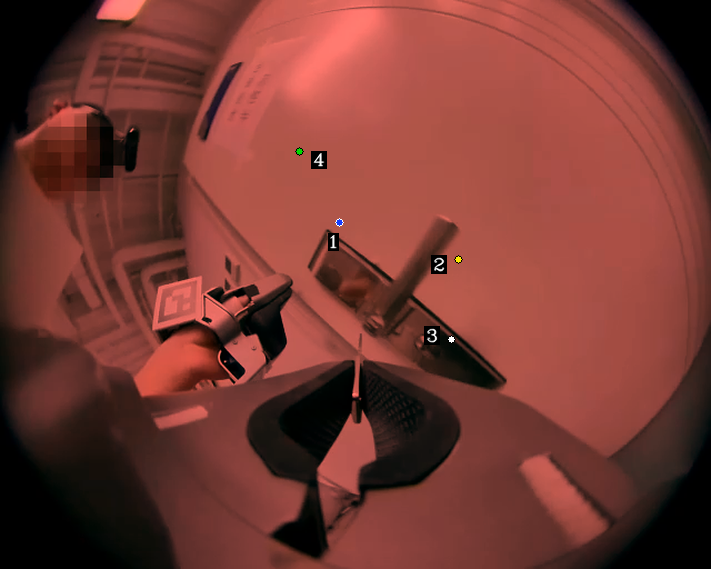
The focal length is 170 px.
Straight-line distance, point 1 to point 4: 14 cm.
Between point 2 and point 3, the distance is 9 cm.
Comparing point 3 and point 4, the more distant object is point 4.
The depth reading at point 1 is 22 cm.
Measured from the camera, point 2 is 17 cm away.
